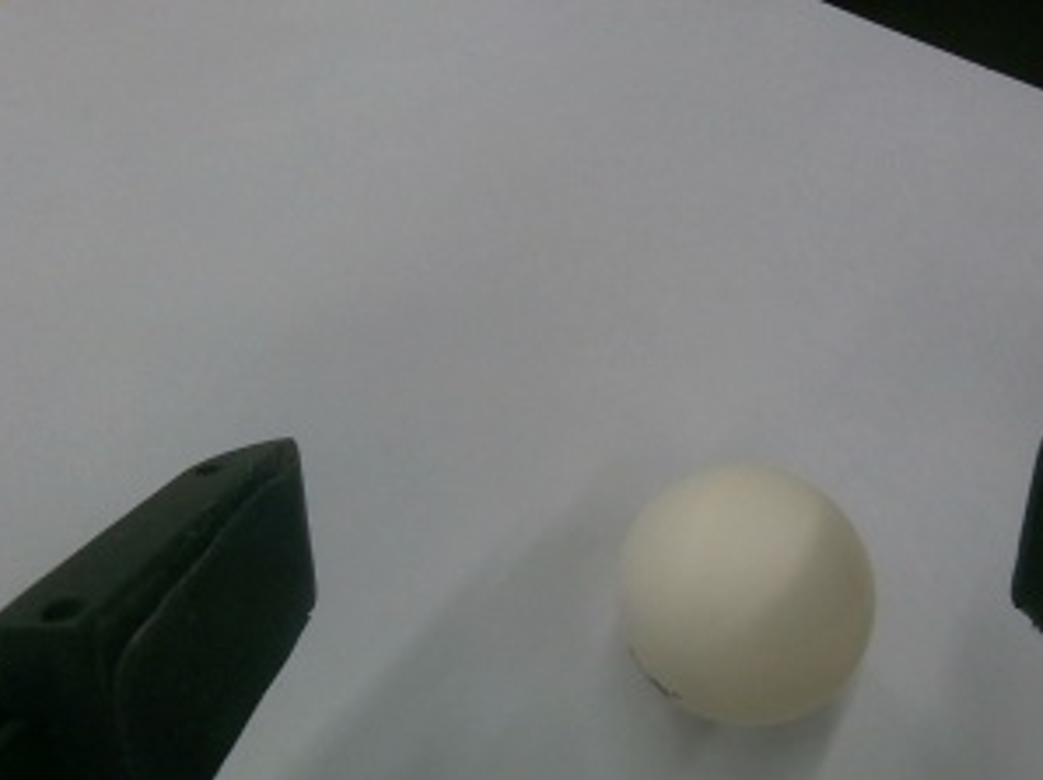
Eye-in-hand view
[request] width of the white ball @ (x=747, y=575) (cm)? Format: JSON
[reply] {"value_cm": 3.7}
[request] Camera distance of the white ball @ (x=747, y=575) (cm)? Format: JSON
[reply] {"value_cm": 10.5}
